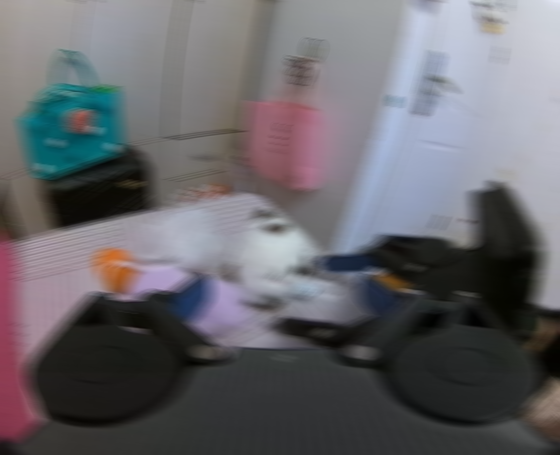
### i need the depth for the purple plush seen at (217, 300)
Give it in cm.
19.8 cm

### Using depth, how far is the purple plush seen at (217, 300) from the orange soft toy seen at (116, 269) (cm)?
9.3 cm

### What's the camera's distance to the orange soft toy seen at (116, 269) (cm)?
18.8 cm

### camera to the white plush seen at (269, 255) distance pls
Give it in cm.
20.9 cm

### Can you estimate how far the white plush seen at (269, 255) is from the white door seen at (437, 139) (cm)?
93.9 cm

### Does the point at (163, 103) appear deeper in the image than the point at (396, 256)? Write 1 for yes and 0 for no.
1

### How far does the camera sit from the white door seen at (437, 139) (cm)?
84.9 cm

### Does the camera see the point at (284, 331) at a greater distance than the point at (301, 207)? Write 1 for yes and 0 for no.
0

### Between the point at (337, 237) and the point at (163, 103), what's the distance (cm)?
79.0 cm

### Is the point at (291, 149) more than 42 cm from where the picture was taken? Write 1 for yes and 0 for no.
1

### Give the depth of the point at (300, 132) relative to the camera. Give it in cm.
75.7 cm

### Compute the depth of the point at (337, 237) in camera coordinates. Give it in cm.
84.8 cm

